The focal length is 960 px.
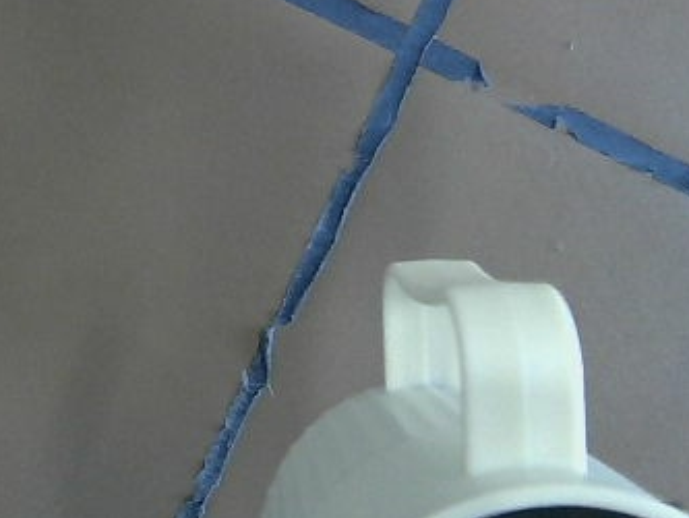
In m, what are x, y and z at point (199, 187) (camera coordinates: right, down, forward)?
(-0.047, -0.023, 0.313)

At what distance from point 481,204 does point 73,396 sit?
0.154 meters

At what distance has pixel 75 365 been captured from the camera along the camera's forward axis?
317 millimetres

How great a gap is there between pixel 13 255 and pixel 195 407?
0.082 m

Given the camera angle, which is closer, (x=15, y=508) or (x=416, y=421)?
(x=416, y=421)

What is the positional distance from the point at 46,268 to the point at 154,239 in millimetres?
36

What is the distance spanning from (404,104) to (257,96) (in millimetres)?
50

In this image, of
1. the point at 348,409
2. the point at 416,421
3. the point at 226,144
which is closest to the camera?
the point at 416,421

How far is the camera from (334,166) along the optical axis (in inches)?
12.78

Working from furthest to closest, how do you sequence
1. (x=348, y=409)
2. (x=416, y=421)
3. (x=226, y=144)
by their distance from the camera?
(x=226, y=144) > (x=348, y=409) > (x=416, y=421)

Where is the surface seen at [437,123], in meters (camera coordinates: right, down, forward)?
(0.031, -0.046, 0.331)

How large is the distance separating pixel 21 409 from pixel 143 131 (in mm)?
101

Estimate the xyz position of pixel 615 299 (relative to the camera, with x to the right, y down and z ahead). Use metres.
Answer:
(0.097, 0.014, 0.368)

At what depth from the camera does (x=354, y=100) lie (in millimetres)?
321

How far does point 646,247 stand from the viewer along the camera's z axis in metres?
0.366

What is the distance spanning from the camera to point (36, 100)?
11.47 inches

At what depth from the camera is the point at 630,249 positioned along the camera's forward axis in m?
0.364

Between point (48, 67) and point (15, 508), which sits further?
point (15, 508)

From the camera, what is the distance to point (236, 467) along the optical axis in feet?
1.125

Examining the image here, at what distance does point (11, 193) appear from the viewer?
297mm

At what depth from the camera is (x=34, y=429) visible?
319 millimetres

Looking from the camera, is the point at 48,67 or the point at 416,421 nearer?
the point at 416,421

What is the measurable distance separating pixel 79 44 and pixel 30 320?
9.1 cm
